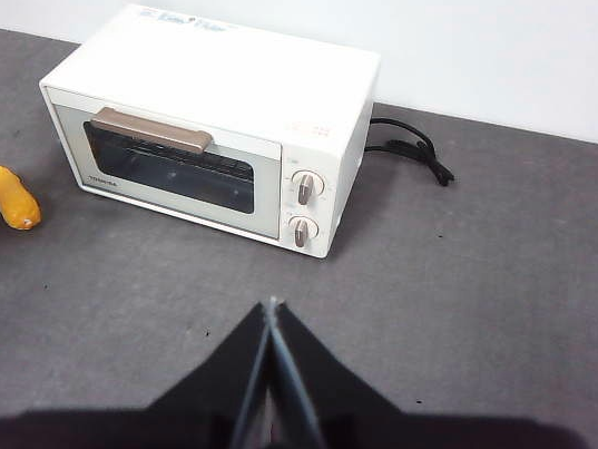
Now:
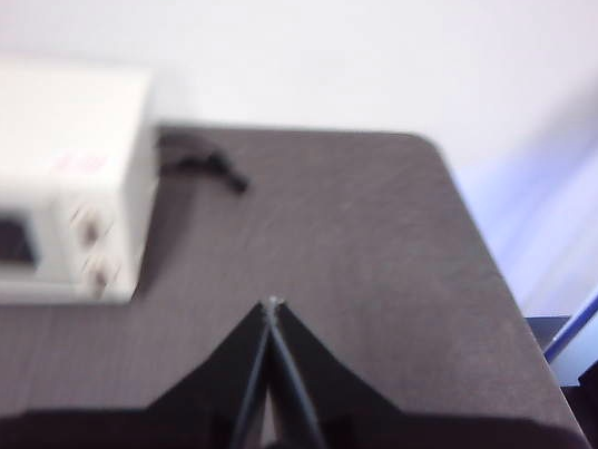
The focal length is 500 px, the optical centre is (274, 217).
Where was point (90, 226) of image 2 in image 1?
[304, 187]
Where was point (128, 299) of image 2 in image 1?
[321, 261]
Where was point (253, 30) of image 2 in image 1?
[496, 17]
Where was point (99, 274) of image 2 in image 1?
[300, 232]
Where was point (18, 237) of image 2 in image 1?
[239, 184]
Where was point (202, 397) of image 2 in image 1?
on the gripper
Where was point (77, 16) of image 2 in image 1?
out of view
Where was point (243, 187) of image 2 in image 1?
[445, 181]
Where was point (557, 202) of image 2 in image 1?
out of view
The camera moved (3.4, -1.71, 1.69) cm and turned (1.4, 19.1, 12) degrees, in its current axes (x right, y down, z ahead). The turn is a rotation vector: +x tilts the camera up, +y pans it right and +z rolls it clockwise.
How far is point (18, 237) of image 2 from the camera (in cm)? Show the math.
Match in image 1: (239, 184)
Lens distortion: small
With the camera's turn undone = (239, 184) rotated by (-1.4, -19.1, -12) degrees = (57, 221)
Disparity in x = 57 − 18 = 39 px
Pixels from centre = 57 − 274 = -217 px
Depth = (focal length × move right − pixels from centre × move ahead) / disparity = (500 × 3.4 − (-217) × 1.69) / 39 = (1700 − (-366.73)) / 39 = 2066.73 / 39 = 53.0 cm
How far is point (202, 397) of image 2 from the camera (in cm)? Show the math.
Match in image 1: it moves with the camera, so can't triangulate
Estimated depth ≈ 8.3 cm
